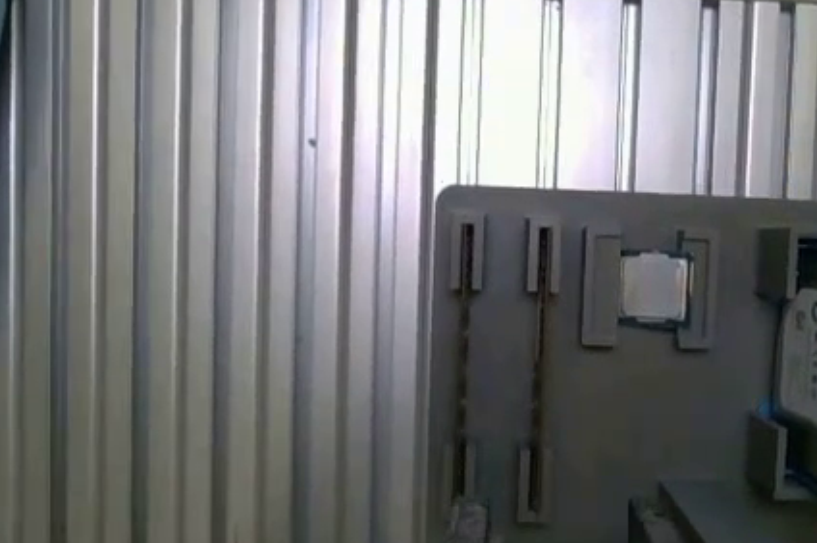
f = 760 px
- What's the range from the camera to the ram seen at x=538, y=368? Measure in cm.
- About 37.2 centimeters from the camera.
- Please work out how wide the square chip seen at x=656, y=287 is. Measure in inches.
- About 1.2 inches.
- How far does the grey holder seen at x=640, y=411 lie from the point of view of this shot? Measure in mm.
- I'd say 378 millimeters.
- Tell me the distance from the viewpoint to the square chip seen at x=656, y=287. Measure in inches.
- That's 14.5 inches.
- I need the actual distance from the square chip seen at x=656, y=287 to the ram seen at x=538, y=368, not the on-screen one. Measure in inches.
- Approximately 2.7 inches.
